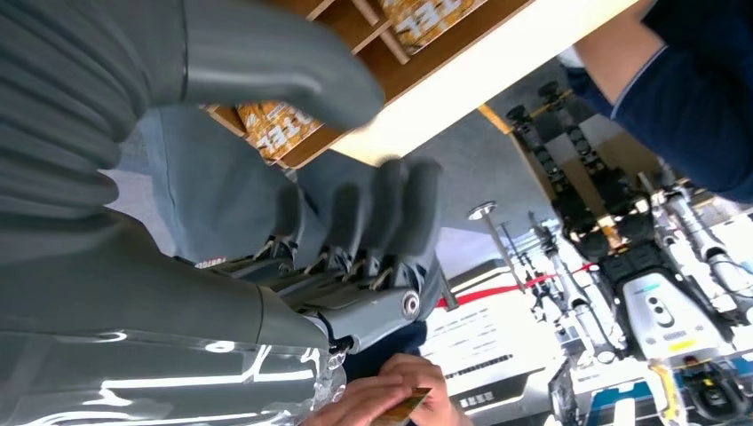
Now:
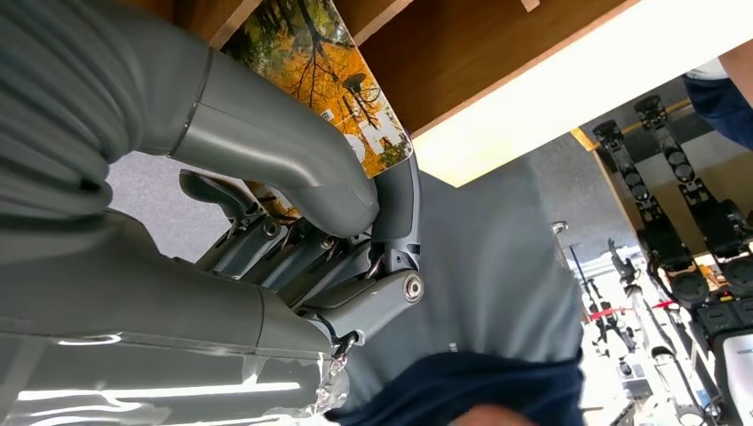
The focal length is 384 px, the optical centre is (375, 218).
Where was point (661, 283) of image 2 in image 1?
[574, 245]
